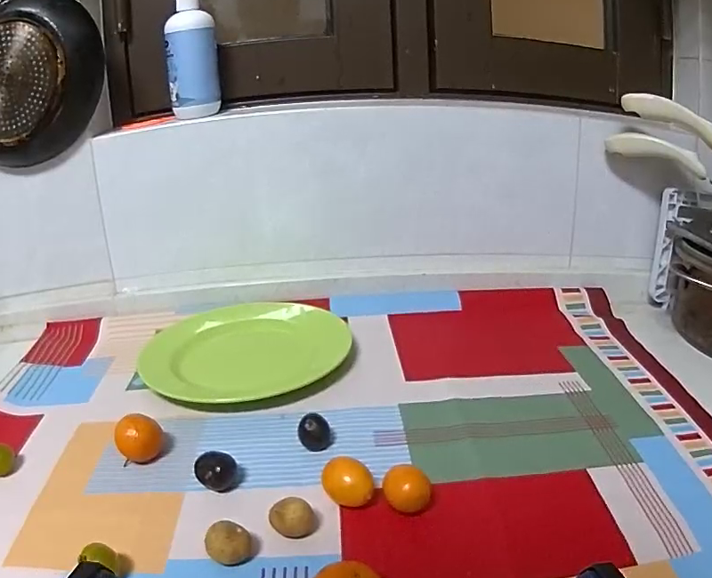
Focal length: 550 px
closest between the spot at column 1, row 518 and the spot at column 700, row 300	the spot at column 1, row 518
excess range of the spot at column 535, row 349 relative to the spot at column 558, row 487	20.0 cm
the spot at column 209, row 377 z-depth	51.4 cm
the spot at column 510, row 501 distance from viewpoint	34.1 cm
the spot at column 483, row 500 depth from viewpoint	34.4 cm
the spot at column 700, row 300 / the spot at column 535, row 349 distance	21.4 cm
